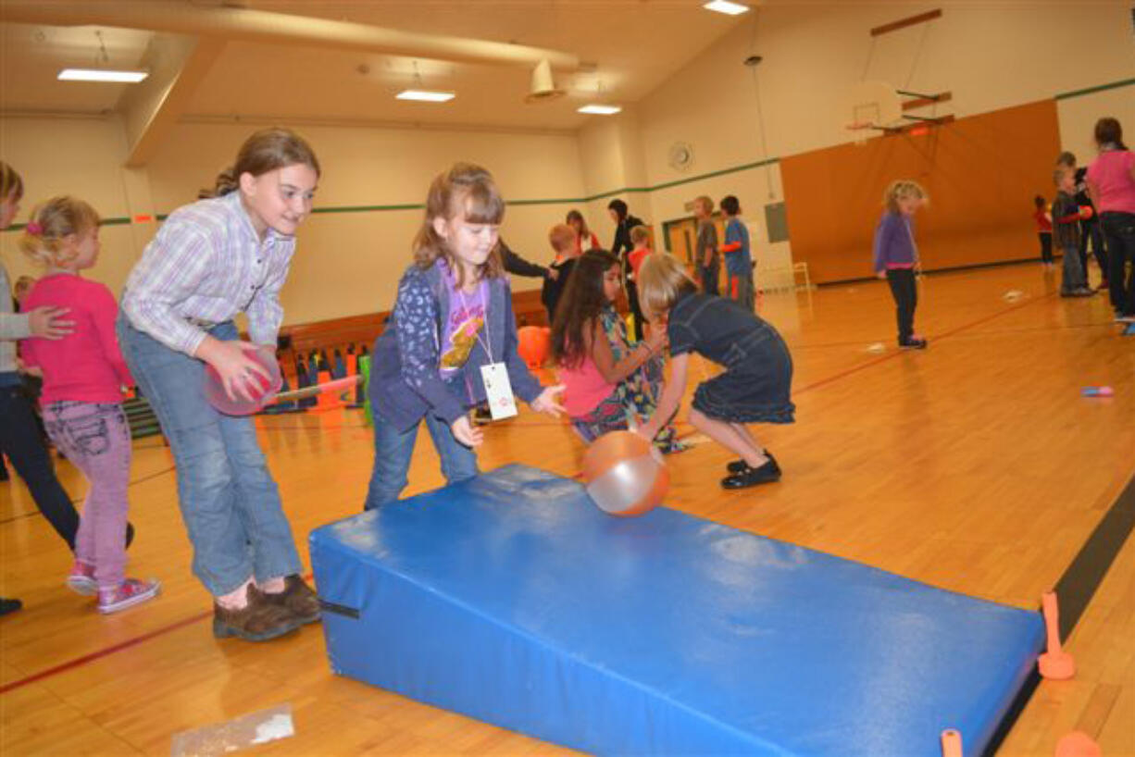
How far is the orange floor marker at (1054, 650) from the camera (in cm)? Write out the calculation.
Edges: (1044, 594), (1066, 680)
Physical size across the line of sight ≈ 17.0 cm
Size in the image = √((1066 - 1044)² + (680 - 594)²) = 89 px
Focal length ≈ 830 px
Distance from the camera = focal length × physical size / size in the image = 830 × 17.0 / 89 = 158.5 cm
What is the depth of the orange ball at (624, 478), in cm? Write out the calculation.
Edges: (624, 430), (624, 516)
Physical size across the line of sight ≈ 24.0 cm
Size in the image = 516 - 430 = 86 px
Distance from the camera = focal length × physical size / size in the image = 830 × 24.0 / 86 = 231.6 cm
